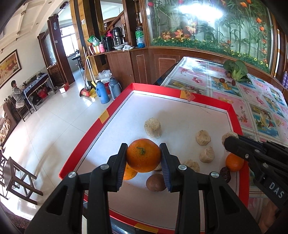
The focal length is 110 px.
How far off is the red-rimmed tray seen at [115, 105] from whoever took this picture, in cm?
22.4 cm
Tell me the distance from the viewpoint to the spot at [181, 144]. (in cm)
16.8 cm
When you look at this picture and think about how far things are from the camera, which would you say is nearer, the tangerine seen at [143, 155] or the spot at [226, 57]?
the tangerine seen at [143, 155]
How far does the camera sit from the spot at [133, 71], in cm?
139.4 cm
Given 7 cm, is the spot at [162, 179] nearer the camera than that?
no
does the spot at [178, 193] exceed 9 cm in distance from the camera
yes
